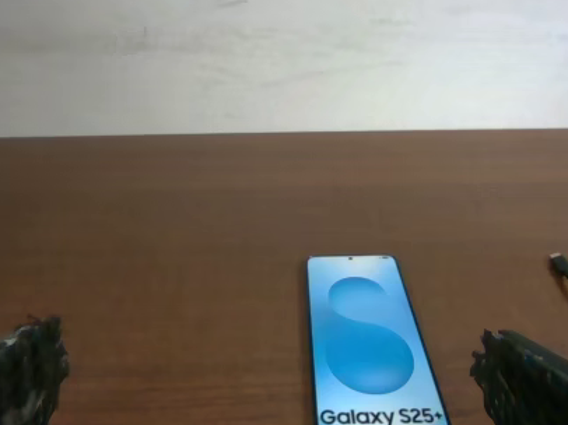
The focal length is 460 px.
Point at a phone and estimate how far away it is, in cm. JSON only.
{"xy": [379, 400], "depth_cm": 26.8}
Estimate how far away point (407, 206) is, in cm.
46.5
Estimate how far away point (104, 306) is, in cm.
34.8
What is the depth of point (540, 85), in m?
0.601
